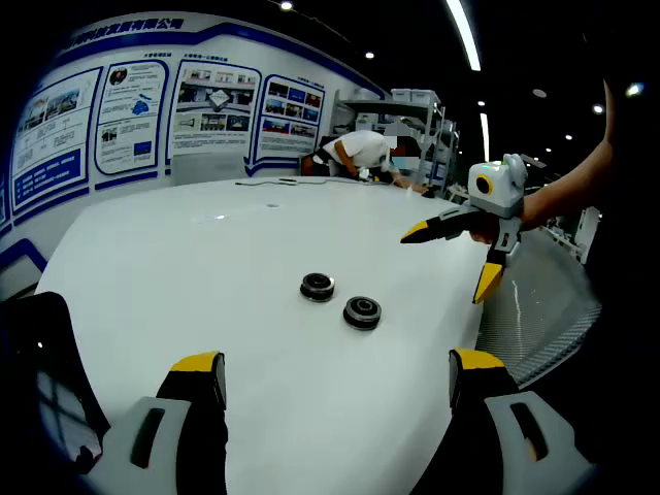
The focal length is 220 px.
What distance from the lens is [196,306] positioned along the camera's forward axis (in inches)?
8.59

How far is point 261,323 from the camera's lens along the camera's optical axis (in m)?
0.22

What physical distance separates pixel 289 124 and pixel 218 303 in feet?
9.00

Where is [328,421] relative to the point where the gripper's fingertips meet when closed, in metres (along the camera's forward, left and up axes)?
(0.018, 0.008, -0.072)

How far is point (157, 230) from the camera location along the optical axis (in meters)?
0.38

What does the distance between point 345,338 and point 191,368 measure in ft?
0.56

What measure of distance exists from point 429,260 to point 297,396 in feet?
1.26

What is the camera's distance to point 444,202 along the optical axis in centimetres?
147.1

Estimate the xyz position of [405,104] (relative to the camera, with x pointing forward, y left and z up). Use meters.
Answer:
(2.109, -0.871, 1.808)

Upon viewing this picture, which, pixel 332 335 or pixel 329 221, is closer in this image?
pixel 332 335

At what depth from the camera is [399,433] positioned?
124 millimetres

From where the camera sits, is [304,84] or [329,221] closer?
[329,221]

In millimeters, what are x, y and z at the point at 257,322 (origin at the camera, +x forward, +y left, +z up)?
(220, 84, -75)

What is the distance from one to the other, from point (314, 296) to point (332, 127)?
3.25m

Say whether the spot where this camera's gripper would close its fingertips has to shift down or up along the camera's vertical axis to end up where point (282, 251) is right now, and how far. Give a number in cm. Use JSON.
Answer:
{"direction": "up", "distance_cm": 6.3}

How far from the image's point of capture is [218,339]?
18.6 centimetres

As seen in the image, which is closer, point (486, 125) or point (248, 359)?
point (248, 359)

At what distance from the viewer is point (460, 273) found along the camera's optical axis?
40.3 cm

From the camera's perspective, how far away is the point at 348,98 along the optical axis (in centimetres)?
276.3

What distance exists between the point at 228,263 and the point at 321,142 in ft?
8.76

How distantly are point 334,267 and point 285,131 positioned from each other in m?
2.60

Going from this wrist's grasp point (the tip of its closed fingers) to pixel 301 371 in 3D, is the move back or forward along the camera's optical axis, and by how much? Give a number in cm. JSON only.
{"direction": "forward", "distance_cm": 6.0}

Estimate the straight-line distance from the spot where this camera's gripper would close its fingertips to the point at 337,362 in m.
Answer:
0.09

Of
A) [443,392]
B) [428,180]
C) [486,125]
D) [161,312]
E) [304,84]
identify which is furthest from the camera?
[486,125]

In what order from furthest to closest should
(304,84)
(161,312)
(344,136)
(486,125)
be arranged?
(486,125)
(304,84)
(344,136)
(161,312)

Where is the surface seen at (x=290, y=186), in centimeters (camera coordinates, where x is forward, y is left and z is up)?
(99.4, 20.9, 32.0)

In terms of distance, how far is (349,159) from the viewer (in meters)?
1.68
